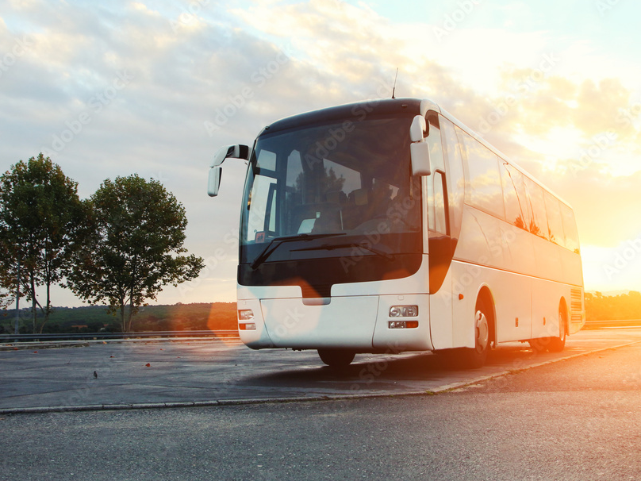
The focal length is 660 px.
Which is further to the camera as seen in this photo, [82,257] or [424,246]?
[82,257]

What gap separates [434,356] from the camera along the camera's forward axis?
14122 millimetres

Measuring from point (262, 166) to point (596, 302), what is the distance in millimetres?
49889

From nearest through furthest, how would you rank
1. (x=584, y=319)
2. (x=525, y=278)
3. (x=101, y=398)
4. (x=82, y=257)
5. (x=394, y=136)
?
(x=101, y=398) → (x=394, y=136) → (x=525, y=278) → (x=584, y=319) → (x=82, y=257)

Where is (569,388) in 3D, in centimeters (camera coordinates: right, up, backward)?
(305, -181, -819)

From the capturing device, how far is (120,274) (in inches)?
1703

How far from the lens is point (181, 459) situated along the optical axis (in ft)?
14.5

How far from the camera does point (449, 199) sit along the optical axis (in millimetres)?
9403

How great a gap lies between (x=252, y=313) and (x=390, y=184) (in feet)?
8.67

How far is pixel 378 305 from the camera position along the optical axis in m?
8.59

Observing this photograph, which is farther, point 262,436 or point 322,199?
point 322,199

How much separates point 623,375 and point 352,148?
204 inches

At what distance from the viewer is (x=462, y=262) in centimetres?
976

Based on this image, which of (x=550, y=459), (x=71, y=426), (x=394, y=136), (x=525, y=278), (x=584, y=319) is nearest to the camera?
(x=550, y=459)

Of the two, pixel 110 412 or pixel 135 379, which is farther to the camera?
pixel 135 379

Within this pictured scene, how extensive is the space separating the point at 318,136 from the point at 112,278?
120ft

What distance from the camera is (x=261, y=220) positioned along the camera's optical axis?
31.3 feet

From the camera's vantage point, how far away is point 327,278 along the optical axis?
8824 mm

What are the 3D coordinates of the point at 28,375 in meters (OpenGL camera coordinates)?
(-4.85, -2.25, -10.79)

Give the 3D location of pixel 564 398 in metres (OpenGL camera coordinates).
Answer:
(2.67, -1.72, -7.31)

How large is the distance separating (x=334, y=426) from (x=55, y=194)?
124ft

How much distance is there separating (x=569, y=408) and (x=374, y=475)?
3328 millimetres

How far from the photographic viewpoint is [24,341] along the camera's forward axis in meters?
31.9
